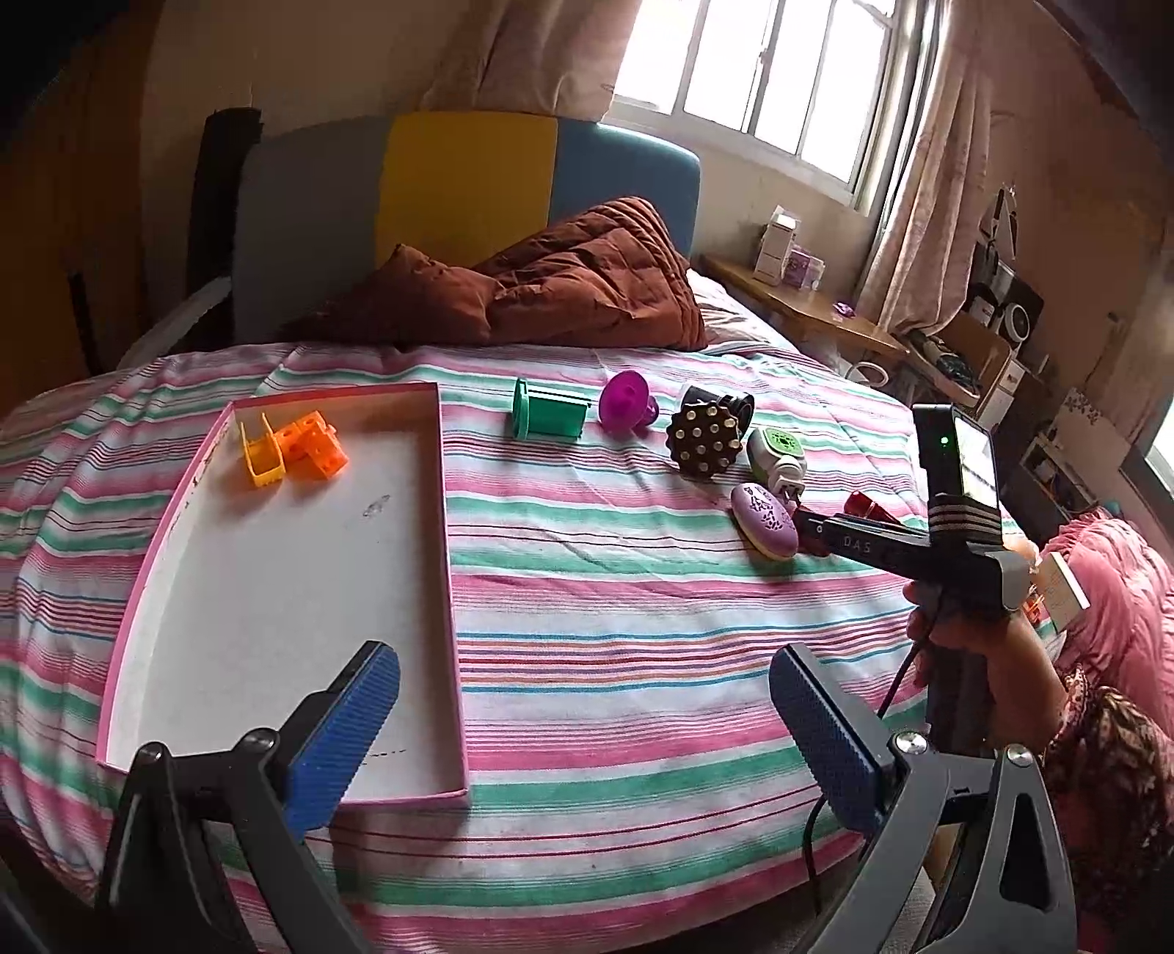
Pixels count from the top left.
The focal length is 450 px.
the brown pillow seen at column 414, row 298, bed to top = 10 cm.
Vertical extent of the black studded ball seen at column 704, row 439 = 5 cm.
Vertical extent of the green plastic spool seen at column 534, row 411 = 3 cm.
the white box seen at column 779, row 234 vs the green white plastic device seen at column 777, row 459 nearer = The green white plastic device.
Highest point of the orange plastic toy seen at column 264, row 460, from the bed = 2 cm.
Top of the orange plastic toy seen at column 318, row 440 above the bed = 3 cm.
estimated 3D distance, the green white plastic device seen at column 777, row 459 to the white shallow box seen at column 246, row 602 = 40 cm.
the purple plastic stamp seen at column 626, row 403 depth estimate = 39 cm.
